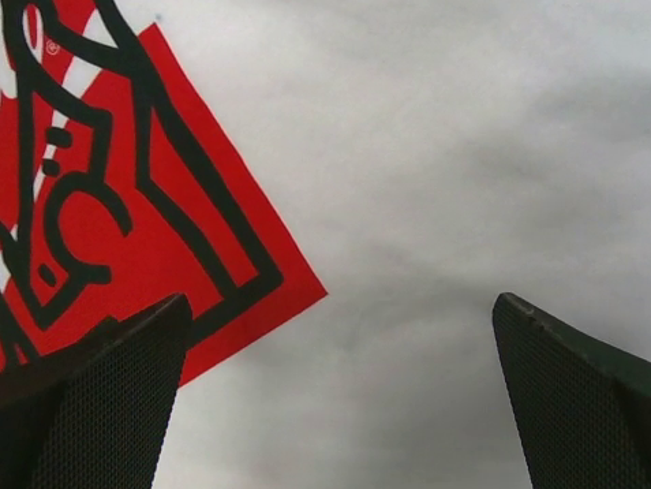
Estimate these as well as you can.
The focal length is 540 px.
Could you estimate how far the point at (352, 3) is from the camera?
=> 14.8 centimeters
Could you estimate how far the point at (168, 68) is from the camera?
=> 17.2 centimeters
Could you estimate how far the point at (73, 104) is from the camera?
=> 18.7 centimeters
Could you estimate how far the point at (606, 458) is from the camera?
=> 8.4 centimeters
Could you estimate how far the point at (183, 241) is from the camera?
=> 18.1 centimeters
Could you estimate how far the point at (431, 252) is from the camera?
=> 15.3 centimeters
